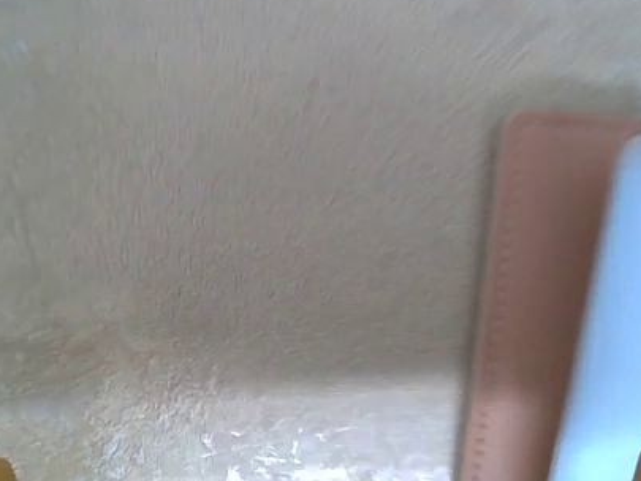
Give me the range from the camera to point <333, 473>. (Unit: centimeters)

Looks like 13.3cm.

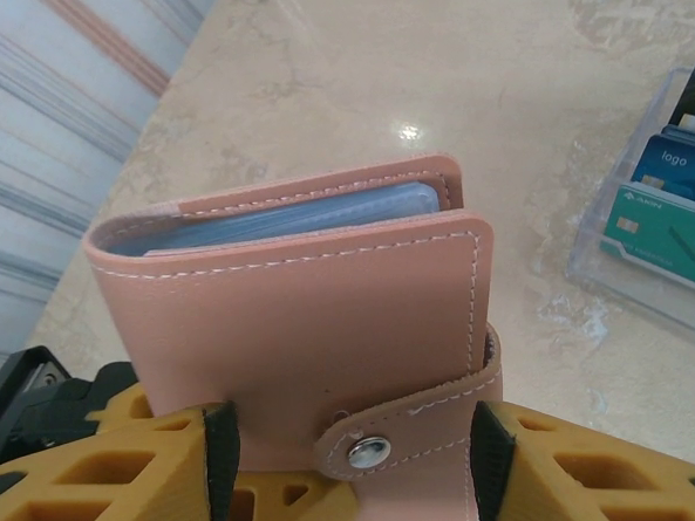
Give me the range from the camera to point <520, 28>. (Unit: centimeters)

Looks like 37.9cm.

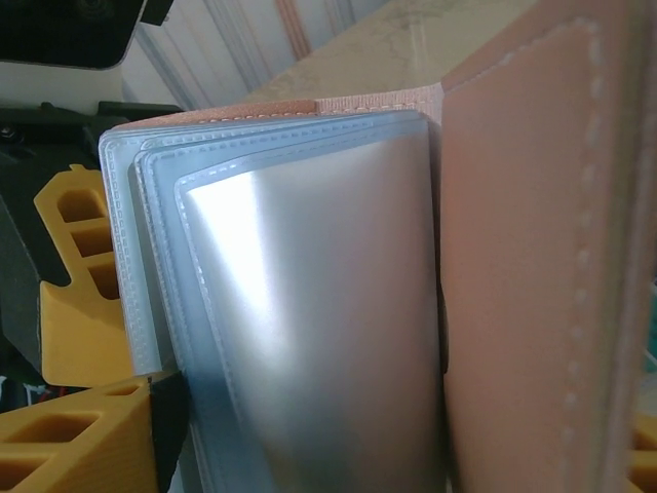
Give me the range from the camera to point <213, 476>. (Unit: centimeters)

Looks like 9.4cm.

